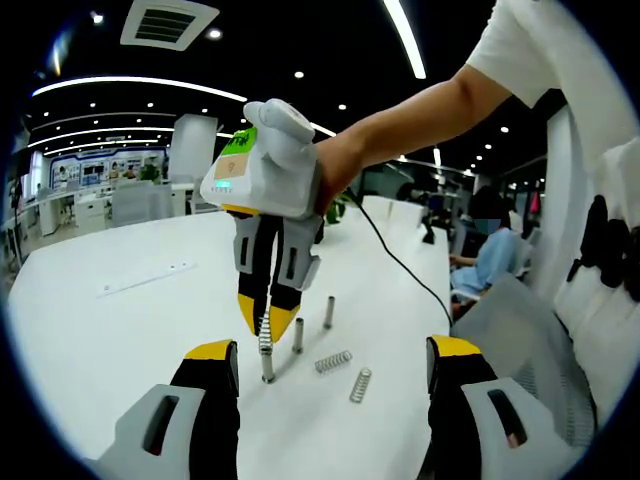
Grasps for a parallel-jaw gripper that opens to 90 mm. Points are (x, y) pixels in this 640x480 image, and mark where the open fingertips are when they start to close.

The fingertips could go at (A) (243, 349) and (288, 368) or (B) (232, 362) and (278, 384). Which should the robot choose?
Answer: A

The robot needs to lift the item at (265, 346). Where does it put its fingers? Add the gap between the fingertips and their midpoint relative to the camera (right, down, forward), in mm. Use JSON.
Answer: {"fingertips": [[243, 359], [289, 356]], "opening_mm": 52, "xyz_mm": [-69, 129, 204]}

